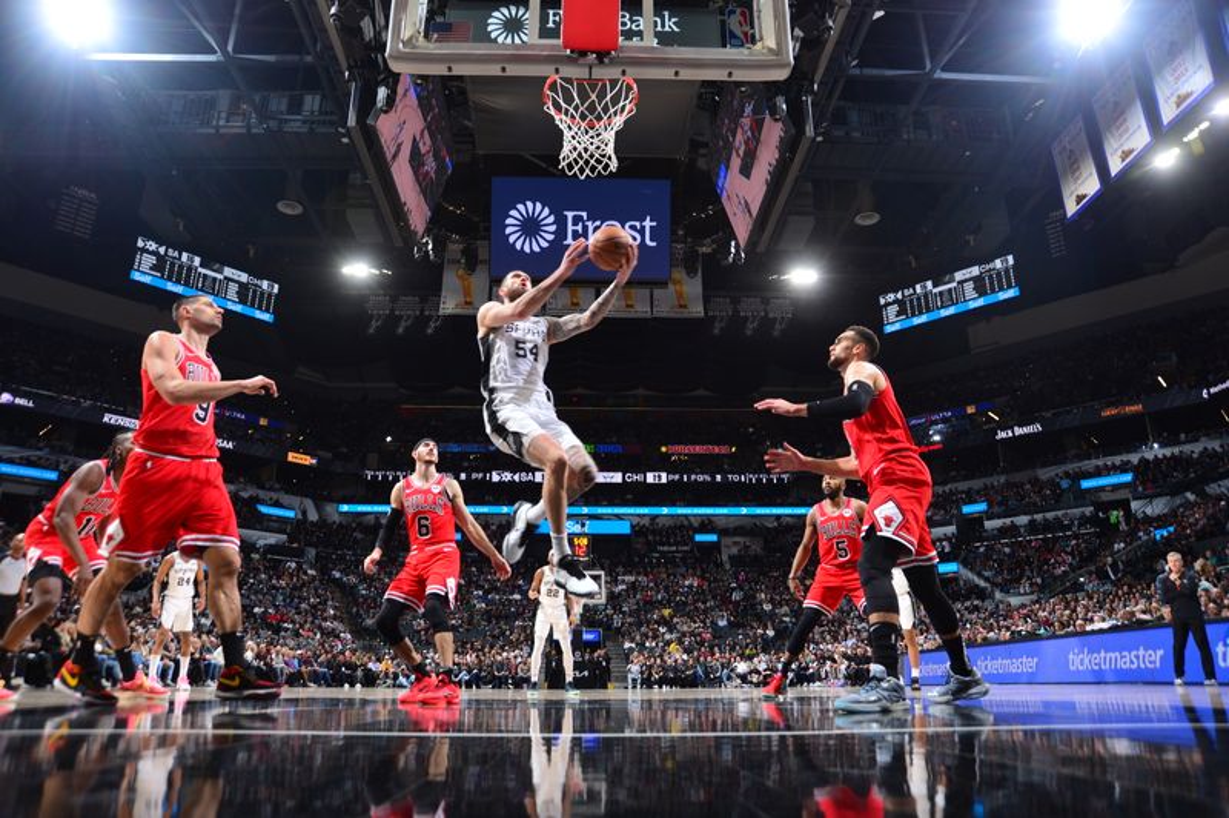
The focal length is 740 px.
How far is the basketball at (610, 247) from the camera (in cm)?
437.5
